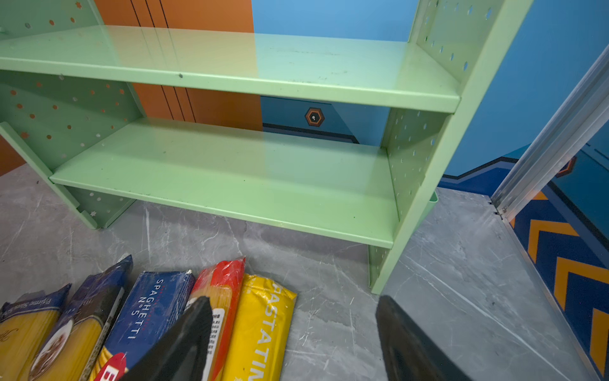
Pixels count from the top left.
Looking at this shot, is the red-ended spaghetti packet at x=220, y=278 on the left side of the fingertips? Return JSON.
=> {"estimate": true}
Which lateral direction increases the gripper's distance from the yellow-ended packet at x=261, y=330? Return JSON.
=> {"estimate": "right"}
